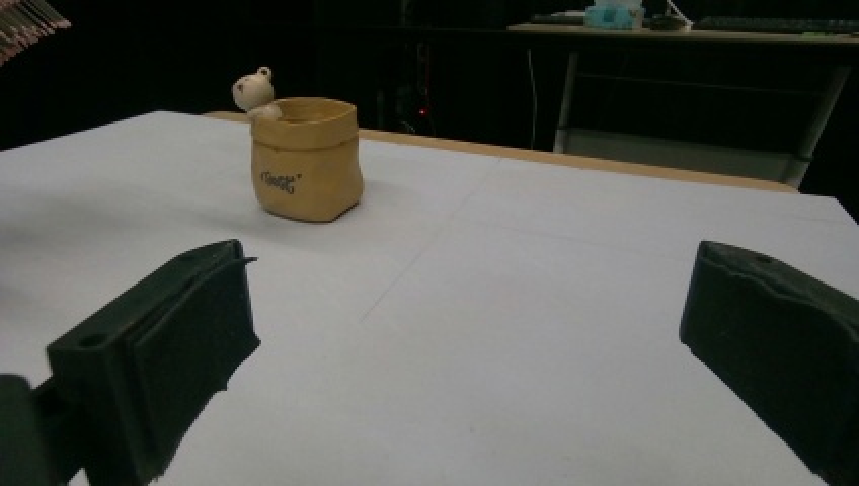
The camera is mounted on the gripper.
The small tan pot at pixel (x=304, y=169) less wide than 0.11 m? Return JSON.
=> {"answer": true}
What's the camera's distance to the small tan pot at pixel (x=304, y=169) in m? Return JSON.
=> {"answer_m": 0.308}
